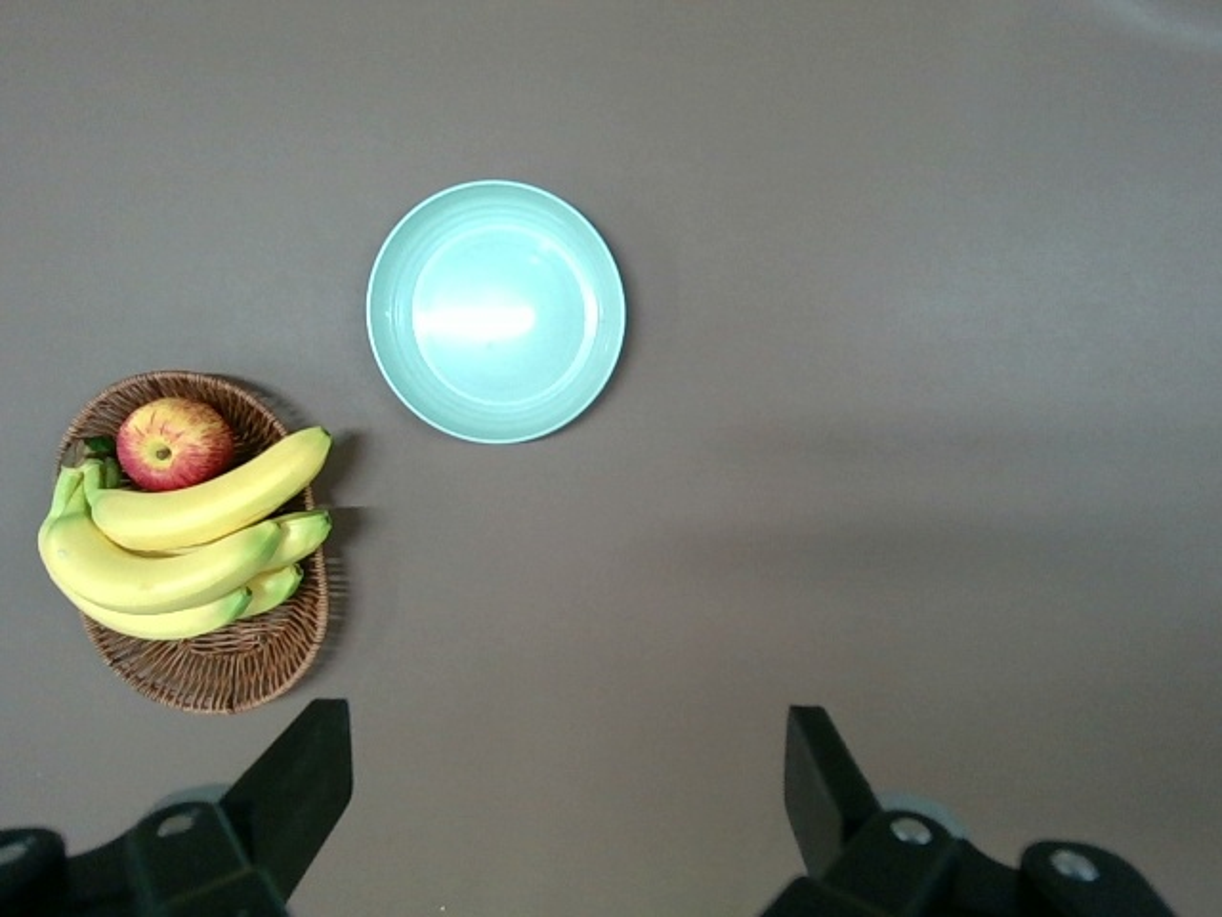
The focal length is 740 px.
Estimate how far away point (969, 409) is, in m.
0.60
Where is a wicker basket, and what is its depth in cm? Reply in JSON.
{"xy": [231, 669], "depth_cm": 61.8}
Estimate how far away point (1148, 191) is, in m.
0.57
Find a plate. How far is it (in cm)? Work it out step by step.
Pixel: (493, 281)
Edge pixels: (496, 180), (496, 442)
Size in the image = 442 - 180 = 262 px
True size ≈ 19.8 cm
Distance from the camera = focal length × true size / size in the image = 740 × 19.8 / 262 = 55.9 cm
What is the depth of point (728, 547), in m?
0.61
